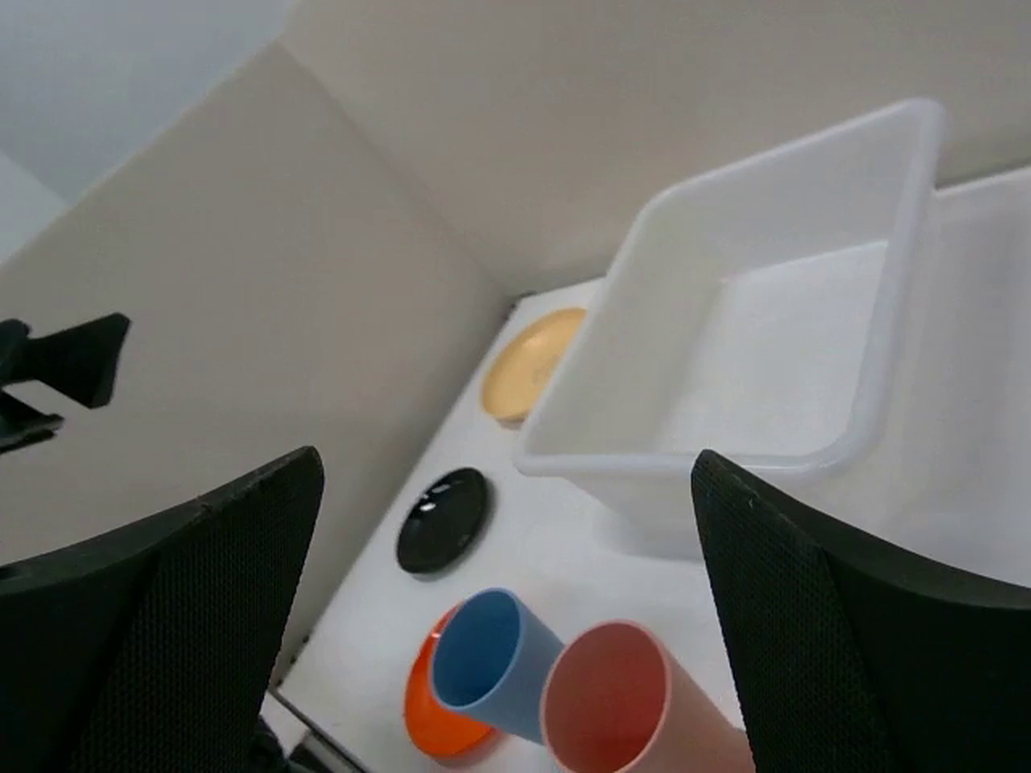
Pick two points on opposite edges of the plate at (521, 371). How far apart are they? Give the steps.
True size ≈ 18.6 cm
Edges: (494, 416), (557, 311)
Size in pixels = √((557 − 494)² + (416 − 311)²) = 122 px
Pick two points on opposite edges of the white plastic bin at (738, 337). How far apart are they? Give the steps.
True size ≈ 43.3 cm
Edges: (641, 541), (873, 114)
Size in pixels = √((873 − 641)² + (541 − 114)²) = 486 px
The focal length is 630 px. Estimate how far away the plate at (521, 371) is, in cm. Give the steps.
Depth = focal length × true size ÷ size in pixels = 630 × 18.6 ÷ 122 = 96.0 cm
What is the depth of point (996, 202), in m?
0.57
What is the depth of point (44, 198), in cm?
140.7
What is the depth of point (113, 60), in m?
1.10
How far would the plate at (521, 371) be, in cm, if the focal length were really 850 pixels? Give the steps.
Depth = focal length × true size ÷ size in pixels = 850 × 18.6 ÷ 122 = 129.6 cm
